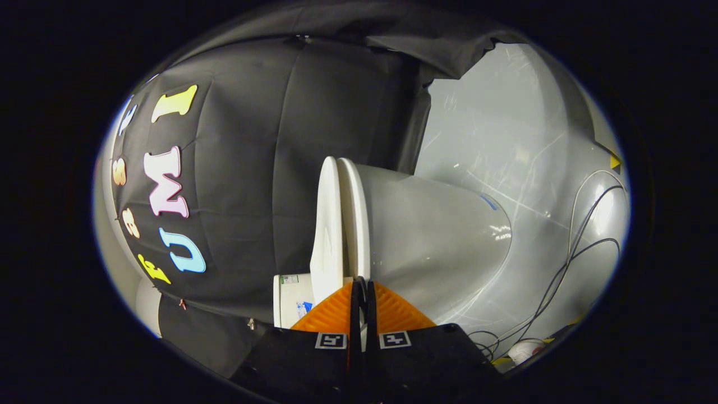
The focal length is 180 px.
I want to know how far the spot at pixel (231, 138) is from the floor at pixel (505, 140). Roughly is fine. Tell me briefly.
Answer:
Best guess: 90 centimetres.
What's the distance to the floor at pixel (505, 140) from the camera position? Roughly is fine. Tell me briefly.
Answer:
35 centimetres from the camera.
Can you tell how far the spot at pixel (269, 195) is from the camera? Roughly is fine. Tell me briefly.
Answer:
Maybe 66 centimetres.
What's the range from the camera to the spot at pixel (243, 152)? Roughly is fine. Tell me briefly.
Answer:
It's about 55 centimetres away.
